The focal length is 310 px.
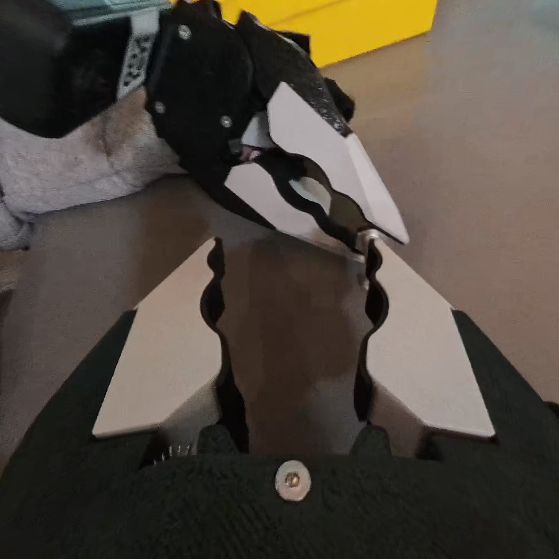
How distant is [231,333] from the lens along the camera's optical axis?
18.7 centimetres

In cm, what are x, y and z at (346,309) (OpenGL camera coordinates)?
(4.0, -1.6, -17.6)

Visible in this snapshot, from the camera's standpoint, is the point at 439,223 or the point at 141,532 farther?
the point at 439,223

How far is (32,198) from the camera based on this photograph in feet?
0.859

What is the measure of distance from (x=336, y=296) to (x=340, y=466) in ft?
0.435

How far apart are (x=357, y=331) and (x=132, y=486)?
0.134m

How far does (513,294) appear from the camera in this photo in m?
0.156

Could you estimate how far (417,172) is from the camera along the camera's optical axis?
0.209m

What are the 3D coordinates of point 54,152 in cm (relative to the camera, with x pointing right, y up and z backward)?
(-17.1, 9.9, -24.4)

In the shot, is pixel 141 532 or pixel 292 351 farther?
pixel 292 351

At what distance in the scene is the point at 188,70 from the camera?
0.155 m

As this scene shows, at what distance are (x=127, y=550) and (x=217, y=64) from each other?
0.175 m

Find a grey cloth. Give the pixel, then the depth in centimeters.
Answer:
(48,157), 24.6 centimeters

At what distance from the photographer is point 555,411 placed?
0.424ft

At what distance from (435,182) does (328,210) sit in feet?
0.248

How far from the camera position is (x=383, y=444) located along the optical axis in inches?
2.30

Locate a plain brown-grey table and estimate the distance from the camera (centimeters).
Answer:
[525,177], 18.6 centimeters

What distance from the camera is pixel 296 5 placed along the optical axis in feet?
0.803

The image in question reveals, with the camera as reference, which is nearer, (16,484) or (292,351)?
(16,484)
